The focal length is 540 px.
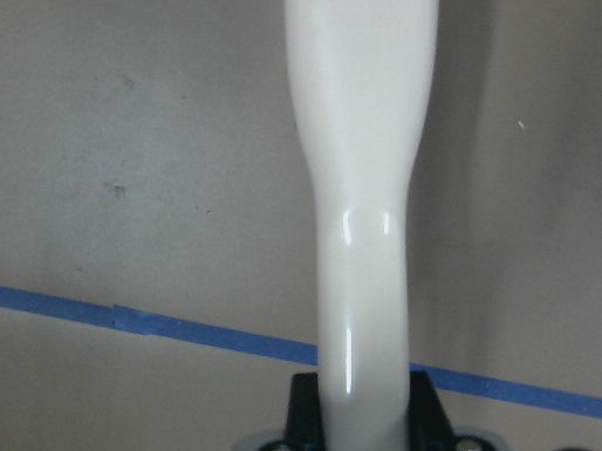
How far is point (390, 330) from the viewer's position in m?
0.134

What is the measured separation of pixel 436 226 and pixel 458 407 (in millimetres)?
86

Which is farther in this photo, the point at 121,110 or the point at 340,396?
the point at 121,110

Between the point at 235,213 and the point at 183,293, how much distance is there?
4.4 cm

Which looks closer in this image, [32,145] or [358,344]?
[358,344]

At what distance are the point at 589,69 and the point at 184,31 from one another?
0.169 metres

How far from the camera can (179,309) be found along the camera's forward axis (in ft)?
0.812

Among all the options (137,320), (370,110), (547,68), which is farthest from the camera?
(137,320)

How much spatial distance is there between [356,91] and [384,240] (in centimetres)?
3.7

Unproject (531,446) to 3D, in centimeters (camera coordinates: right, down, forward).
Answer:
(10.8, 10.4, 25.5)

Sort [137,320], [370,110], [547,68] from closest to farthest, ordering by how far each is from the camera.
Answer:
[370,110] → [547,68] → [137,320]

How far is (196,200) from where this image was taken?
23.7 centimetres

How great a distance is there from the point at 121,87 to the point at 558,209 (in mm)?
194

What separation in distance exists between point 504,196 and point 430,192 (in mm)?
32

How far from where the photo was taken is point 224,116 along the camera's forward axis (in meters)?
0.230

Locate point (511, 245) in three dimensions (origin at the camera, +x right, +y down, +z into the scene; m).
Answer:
(0.092, 0.009, 0.236)

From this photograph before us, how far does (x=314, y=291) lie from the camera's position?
0.798 feet

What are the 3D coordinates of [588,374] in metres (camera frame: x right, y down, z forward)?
(0.132, 0.069, 0.247)

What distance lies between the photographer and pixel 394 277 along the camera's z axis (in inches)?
5.33

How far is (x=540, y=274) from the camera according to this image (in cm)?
23.9

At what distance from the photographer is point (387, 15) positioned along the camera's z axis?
0.130 meters

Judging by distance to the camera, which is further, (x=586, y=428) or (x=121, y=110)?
(x=586, y=428)

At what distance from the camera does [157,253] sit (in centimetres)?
24.3
